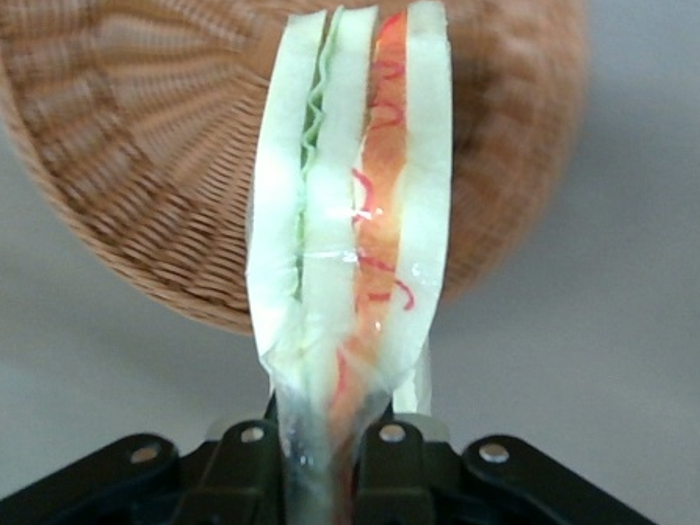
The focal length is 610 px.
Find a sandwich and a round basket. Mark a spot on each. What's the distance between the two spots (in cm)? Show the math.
Sandwich: at (353, 231), depth ≈ 13.2 cm
Round basket: at (118, 41), depth ≈ 33.5 cm
Gap in the image plane ≈ 16.8 cm
Depth gap = 33.5 - 13.2 = 20.3 cm
Straight-line distance = sqrt(gap in the image plane^2 + depth gap^2) = sqrt(16.8^2 + 20.3^2) = 26.4 cm
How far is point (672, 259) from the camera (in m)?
0.33
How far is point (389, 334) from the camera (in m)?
0.13
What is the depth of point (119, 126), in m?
0.35
